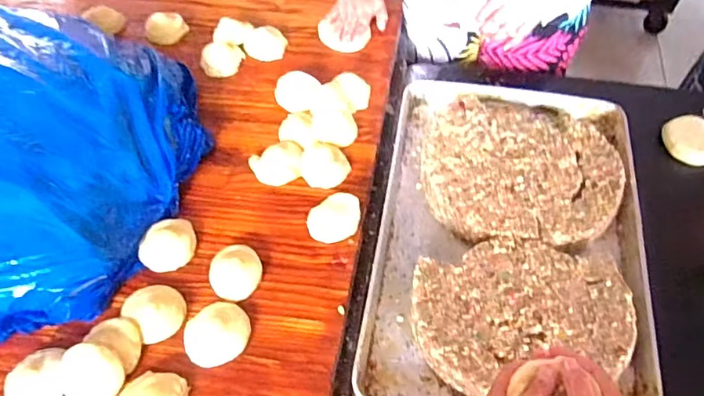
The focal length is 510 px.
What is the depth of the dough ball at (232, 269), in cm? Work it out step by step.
Opposite edges: (235, 244), (235, 302)
True size: about 8.3 cm
Size in the image = 302 - 244 = 58 px
Distance = focal length * true size / size in the image = 510 * 8.3 / 58 = 73.0 cm
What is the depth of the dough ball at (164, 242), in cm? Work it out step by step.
Opposite edges: (139, 245), (197, 245)
True size: about 8.7 cm
Size in the image = 197 - 139 = 58 px
Distance = focal length * true size / size in the image = 510 * 8.7 / 58 = 76.5 cm
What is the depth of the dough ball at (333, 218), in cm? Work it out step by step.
Opposite edges: (306, 217), (361, 217)
True size: about 8.3 cm
Size in the image = 361 - 306 = 55 px
Distance = focal length * true size / size in the image = 510 * 8.3 / 55 = 77.0 cm
